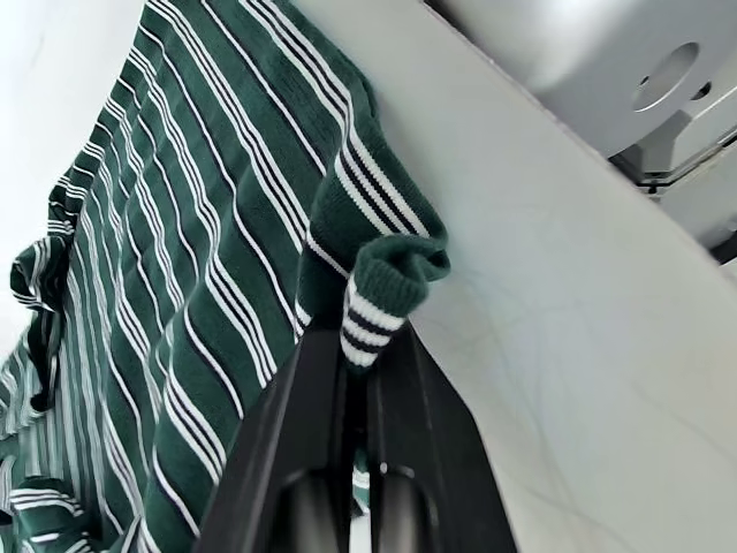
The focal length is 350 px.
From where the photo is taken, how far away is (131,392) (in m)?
0.20

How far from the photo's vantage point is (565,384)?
0.08 meters

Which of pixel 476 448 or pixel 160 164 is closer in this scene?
pixel 476 448

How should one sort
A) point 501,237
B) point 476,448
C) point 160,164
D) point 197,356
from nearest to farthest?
point 476,448 < point 501,237 < point 197,356 < point 160,164

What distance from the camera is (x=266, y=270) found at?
121 mm

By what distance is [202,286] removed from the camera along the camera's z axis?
0.14 meters

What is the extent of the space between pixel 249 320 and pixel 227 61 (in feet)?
0.39

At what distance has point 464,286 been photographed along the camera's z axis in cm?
8.6

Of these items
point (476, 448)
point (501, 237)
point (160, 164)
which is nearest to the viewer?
point (476, 448)

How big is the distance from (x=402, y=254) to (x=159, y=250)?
6.93 inches

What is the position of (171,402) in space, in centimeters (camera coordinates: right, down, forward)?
(-7.5, 4.0, 13.1)

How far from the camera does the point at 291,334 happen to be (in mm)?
111

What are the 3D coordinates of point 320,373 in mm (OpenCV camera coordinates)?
(-9, 14, 64)

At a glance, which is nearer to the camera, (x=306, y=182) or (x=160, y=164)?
(x=306, y=182)

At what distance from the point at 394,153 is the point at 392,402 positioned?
6.3 centimetres

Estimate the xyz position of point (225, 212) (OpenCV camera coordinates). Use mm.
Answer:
(-60, -34, 143)

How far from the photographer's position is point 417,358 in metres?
0.07

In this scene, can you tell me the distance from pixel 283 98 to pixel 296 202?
0.04 meters

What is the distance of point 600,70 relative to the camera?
0.11 meters

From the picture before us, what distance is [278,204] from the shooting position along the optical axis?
123mm

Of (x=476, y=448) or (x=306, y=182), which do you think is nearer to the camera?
(x=476, y=448)

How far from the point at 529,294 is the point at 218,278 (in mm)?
109
